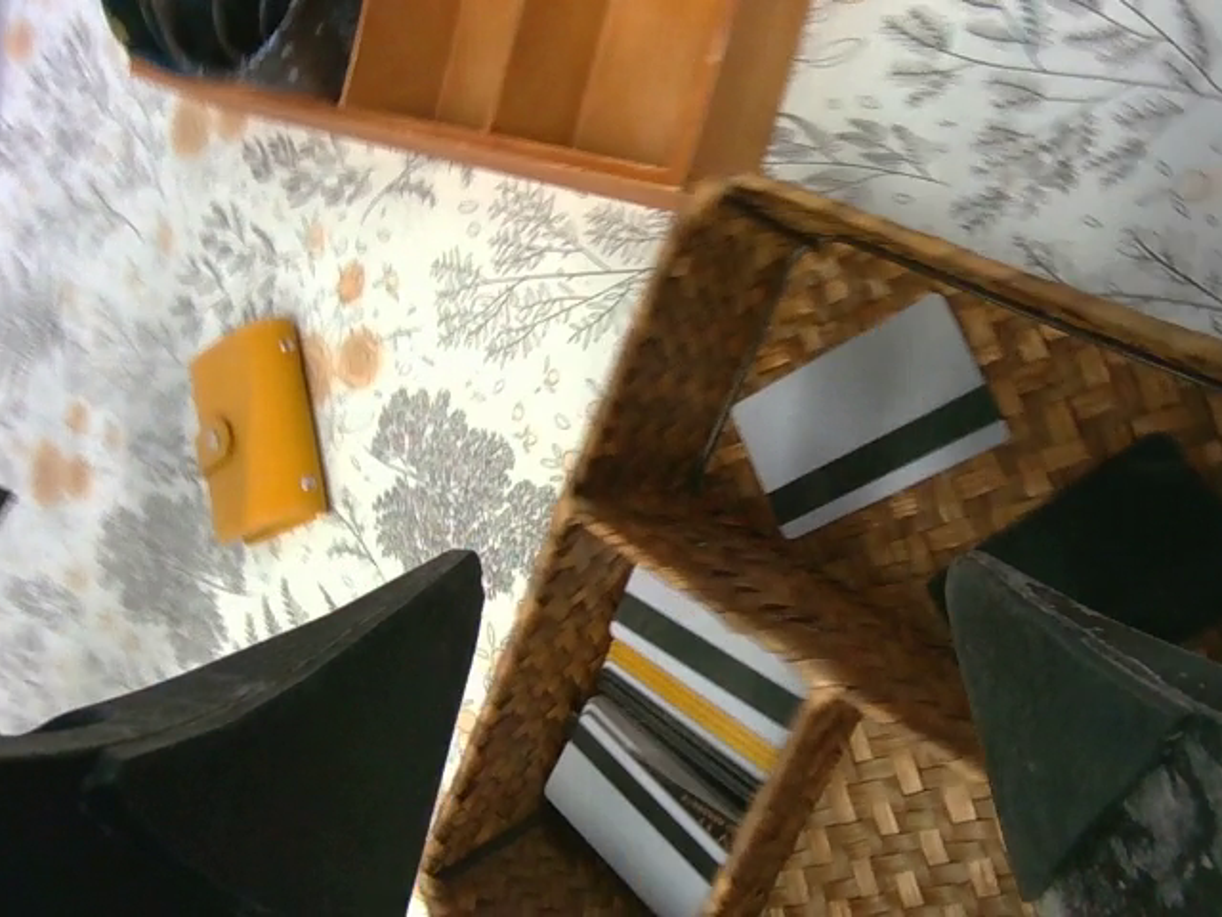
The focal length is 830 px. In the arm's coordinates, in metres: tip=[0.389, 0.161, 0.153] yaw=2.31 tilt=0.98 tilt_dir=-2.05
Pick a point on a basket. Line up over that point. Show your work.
Basket: pixel (869, 839)
Spot straight below the gripper: (918, 529)
Error right in the image ≈ -0.019 m
Error up in the image ≈ -0.108 m
Image right, in the arm's axes = (cos(yaw), sin(yaw)) = (cos(2.31), sin(2.31)) = (-0.674, 0.739)
Image up, in the arm's axes = (-sin(yaw), cos(yaw)) = (-0.739, -0.674)
Move = error right × image right + error up × image up = -0.019 × (-0.674, 0.739) + (-0.108) × (-0.739, -0.674) = (0.093, 0.059) m
Goal = tip + move = (0.389, 0.161) + (0.093, 0.059) = (0.482, 0.220) m
Length of the move = √(0.093² + 0.059²) = 0.110 m
Lined up to begin with (within 0.02 m)? 0.110 ≥ 0.02, so no
